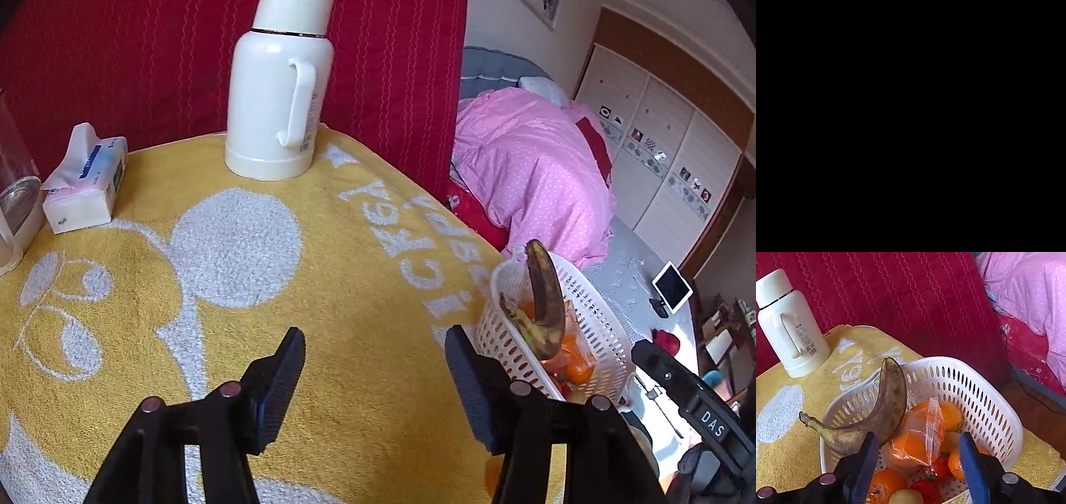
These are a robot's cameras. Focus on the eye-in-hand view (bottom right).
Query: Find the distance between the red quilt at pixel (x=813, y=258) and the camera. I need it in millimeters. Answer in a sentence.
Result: Seen from the camera, the red quilt at pixel (x=813, y=258) lies at a depth of 747 mm.
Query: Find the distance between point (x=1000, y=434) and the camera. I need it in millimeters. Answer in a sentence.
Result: Seen from the camera, point (x=1000, y=434) lies at a depth of 179 mm.
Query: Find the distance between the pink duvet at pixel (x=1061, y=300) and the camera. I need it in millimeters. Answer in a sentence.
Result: Seen from the camera, the pink duvet at pixel (x=1061, y=300) lies at a depth of 717 mm.
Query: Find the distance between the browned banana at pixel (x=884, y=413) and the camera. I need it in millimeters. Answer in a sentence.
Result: Seen from the camera, the browned banana at pixel (x=884, y=413) lies at a depth of 195 mm.
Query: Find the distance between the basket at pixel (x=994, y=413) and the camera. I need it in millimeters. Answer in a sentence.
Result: Seen from the camera, the basket at pixel (x=994, y=413) lies at a depth of 188 mm.
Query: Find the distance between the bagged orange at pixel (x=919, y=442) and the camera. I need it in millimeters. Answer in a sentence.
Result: Seen from the camera, the bagged orange at pixel (x=919, y=442) lies at a depth of 180 mm.
